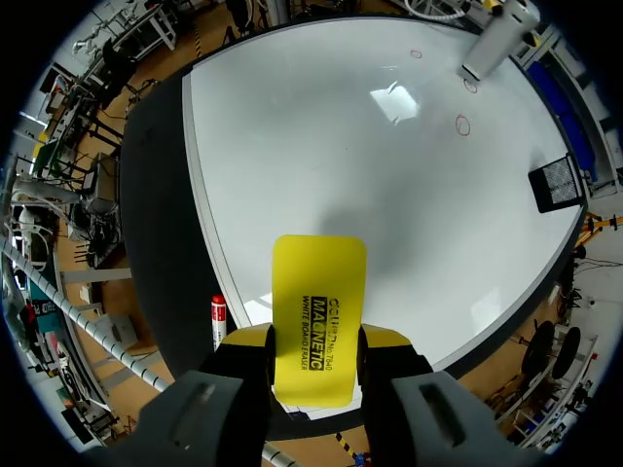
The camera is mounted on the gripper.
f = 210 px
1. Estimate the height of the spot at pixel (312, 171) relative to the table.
About 0.0 cm.
